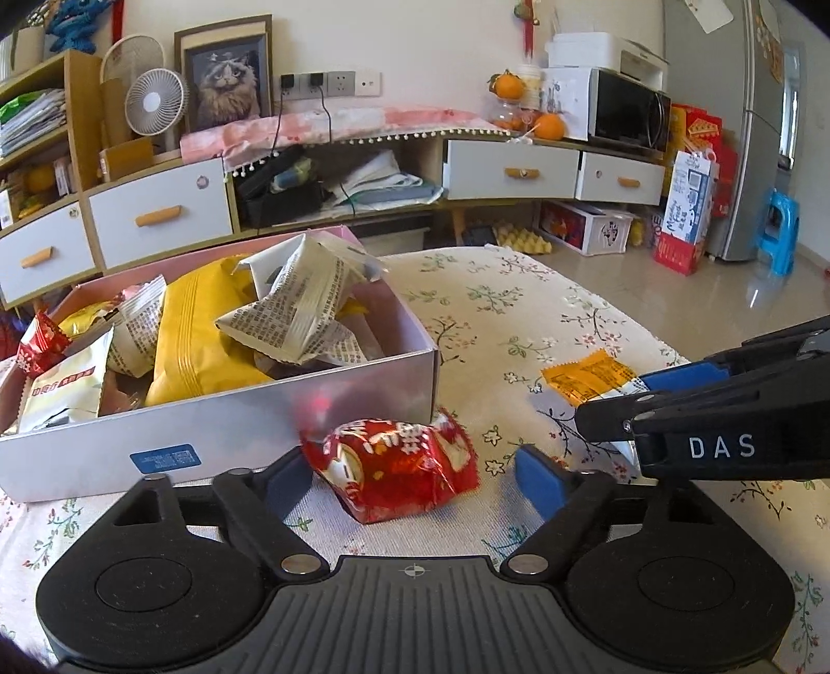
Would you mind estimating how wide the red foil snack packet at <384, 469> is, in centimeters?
3.8 centimeters
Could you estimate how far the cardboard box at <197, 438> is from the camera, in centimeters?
13.9 centimeters
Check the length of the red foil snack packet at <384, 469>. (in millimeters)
56 millimeters
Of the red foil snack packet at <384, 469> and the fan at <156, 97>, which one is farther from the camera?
the fan
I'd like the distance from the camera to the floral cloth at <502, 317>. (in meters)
0.273 meters
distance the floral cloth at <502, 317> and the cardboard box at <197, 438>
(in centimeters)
21.2 centimeters
